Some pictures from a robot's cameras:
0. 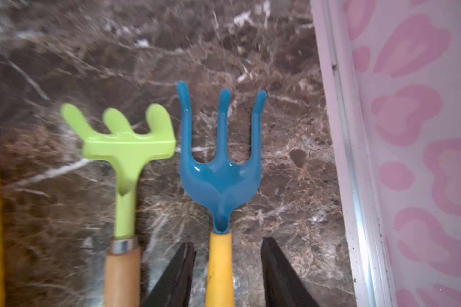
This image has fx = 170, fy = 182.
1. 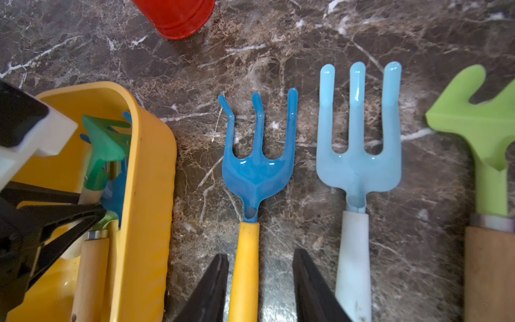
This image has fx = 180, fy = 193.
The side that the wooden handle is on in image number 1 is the left.
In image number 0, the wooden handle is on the left.
